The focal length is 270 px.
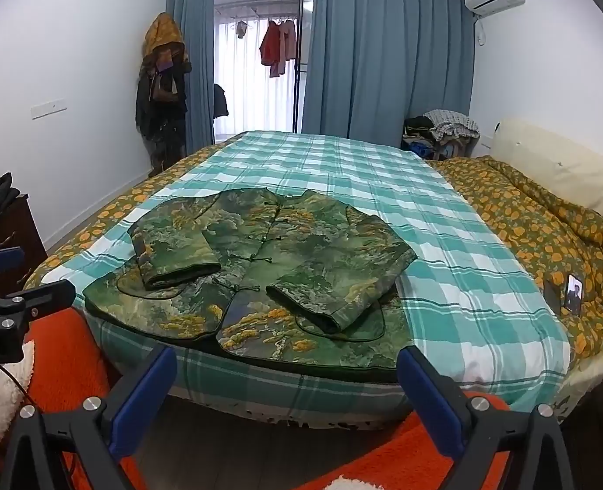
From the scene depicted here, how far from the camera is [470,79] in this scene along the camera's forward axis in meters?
2.24

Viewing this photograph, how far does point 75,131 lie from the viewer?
4.991 ft

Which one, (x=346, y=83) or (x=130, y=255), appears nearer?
(x=130, y=255)

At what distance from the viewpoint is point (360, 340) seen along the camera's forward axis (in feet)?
1.18

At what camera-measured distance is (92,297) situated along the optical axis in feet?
1.08

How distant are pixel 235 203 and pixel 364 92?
2.44 m

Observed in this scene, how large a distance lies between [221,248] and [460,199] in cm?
112.2

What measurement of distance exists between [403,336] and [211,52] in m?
3.31

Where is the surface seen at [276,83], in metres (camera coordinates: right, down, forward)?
(-0.285, -2.055, 2.969)

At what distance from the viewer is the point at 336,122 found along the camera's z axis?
8.716ft

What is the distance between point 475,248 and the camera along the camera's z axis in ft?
2.40

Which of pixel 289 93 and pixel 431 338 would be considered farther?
pixel 289 93

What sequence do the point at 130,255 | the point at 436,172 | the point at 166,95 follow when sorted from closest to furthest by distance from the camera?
1. the point at 130,255
2. the point at 436,172
3. the point at 166,95

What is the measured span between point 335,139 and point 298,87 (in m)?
1.46

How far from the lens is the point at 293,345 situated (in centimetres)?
33.7

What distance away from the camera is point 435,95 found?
2.43m

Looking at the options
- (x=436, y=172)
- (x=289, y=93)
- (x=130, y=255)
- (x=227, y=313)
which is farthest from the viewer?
(x=289, y=93)

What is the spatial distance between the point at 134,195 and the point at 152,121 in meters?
2.06

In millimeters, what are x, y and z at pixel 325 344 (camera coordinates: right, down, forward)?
(33, 133, 346)

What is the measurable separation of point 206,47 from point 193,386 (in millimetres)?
3275

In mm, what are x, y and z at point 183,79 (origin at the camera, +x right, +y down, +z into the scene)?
(-1187, -1768, 2242)

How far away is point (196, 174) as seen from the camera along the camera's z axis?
1036 millimetres
